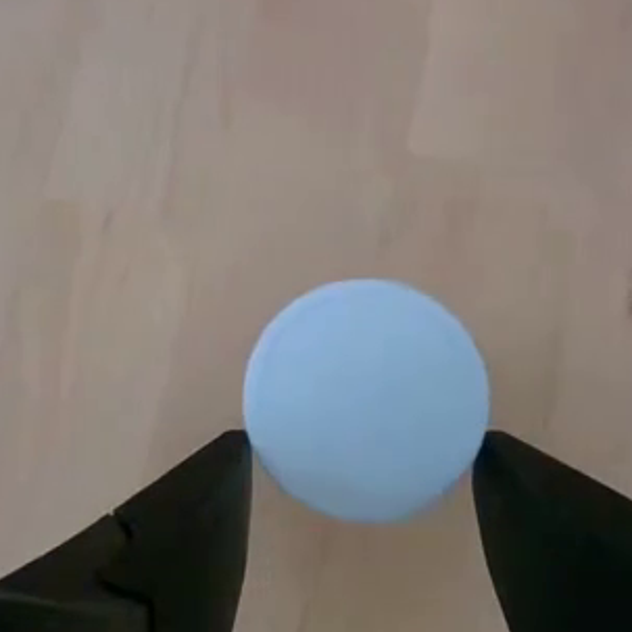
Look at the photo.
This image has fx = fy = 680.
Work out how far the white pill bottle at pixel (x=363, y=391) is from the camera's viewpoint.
It's about 10.0 cm away.

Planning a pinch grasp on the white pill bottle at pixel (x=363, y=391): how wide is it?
Close to 3.6 cm.

